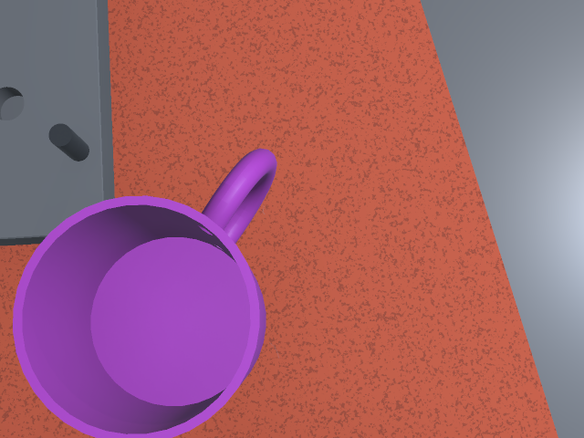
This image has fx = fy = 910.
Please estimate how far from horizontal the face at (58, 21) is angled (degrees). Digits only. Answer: 0
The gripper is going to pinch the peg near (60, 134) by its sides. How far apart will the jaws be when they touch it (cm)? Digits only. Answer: 0.9
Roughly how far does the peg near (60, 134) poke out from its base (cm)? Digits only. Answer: 3.2
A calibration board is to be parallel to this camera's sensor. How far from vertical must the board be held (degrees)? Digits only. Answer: 83
